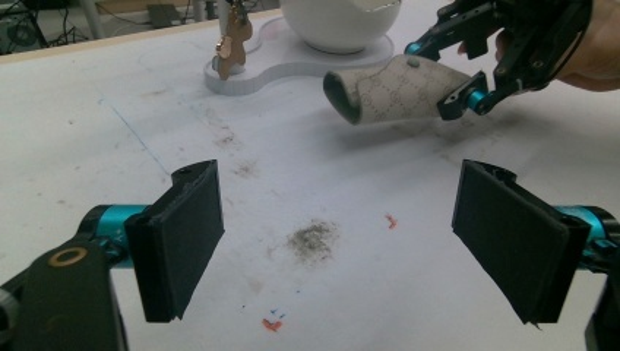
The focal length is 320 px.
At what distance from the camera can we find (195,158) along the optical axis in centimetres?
23.5

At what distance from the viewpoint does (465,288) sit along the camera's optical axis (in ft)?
0.582

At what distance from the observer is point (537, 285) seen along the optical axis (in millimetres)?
72

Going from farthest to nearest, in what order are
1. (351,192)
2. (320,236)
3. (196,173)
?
1. (351,192)
2. (320,236)
3. (196,173)

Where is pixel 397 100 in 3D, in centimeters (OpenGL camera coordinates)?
(6.6, 5.8, -24.3)

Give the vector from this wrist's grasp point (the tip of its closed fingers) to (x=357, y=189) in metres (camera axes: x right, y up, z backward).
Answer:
(0.024, -0.002, -0.114)

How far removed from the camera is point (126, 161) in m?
0.226

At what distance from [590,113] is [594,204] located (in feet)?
0.553

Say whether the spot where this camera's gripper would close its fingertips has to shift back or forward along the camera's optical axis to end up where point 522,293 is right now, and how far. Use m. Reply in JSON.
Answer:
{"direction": "back", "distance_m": 0.037}

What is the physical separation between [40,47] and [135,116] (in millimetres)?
1448

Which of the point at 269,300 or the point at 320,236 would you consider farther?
the point at 320,236

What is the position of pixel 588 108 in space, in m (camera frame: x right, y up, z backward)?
(0.314, 0.075, -0.355)

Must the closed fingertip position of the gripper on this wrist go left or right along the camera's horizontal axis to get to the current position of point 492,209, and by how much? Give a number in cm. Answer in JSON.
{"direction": "right", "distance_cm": 4.1}

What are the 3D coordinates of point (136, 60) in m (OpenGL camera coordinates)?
(-0.187, 0.124, -0.340)

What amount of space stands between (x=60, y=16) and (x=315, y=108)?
2347 millimetres

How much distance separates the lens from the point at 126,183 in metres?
0.211

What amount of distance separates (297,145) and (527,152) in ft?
0.671

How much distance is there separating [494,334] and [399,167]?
0.416 ft

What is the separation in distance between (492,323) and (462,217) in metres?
0.098

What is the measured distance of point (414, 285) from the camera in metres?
0.176

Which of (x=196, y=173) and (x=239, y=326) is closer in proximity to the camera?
(x=196, y=173)

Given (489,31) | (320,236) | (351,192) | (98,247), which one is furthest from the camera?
(489,31)

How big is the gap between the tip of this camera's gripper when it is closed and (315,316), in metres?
0.078

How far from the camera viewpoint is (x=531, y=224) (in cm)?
7.4

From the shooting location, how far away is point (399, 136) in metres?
0.279

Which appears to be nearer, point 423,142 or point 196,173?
point 196,173

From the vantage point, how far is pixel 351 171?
0.789ft
